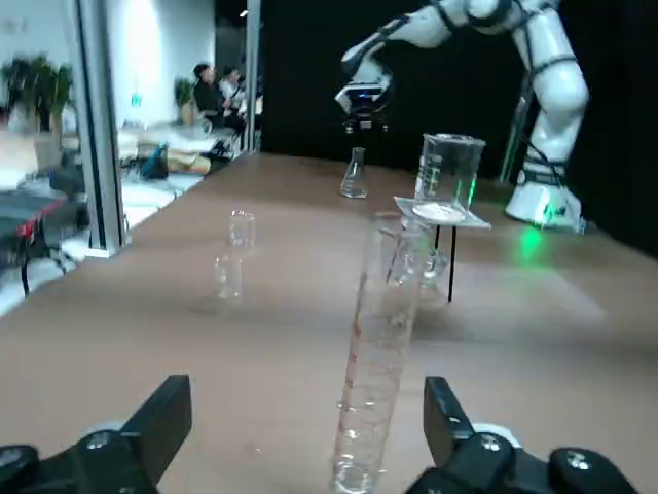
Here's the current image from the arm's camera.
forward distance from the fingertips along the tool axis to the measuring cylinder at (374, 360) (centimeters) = 5
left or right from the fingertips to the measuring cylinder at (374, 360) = right
